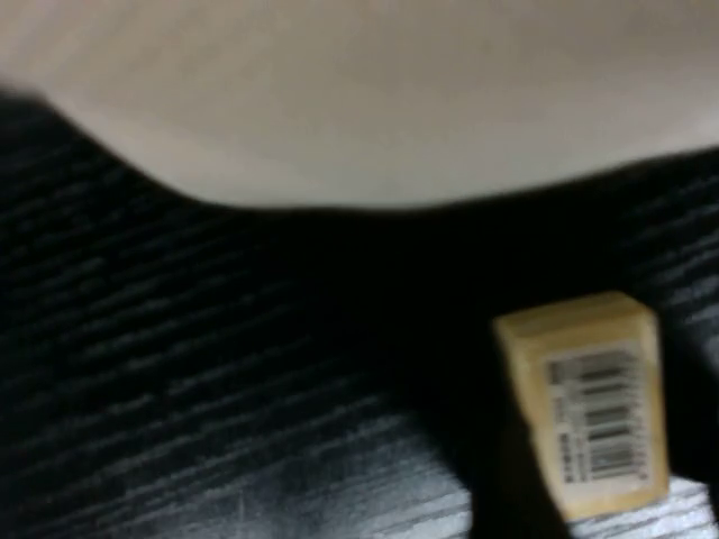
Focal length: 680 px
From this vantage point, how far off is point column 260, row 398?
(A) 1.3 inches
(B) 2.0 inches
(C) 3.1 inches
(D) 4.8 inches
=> (D) 4.8 inches
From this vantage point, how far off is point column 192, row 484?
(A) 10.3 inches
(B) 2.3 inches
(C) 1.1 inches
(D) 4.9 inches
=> (D) 4.9 inches
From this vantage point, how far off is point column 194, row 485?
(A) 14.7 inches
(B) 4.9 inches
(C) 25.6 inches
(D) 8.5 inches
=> (B) 4.9 inches
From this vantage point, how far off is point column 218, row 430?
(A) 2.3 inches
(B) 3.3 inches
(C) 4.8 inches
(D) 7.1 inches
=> (C) 4.8 inches
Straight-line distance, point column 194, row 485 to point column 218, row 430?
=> 0.4 inches
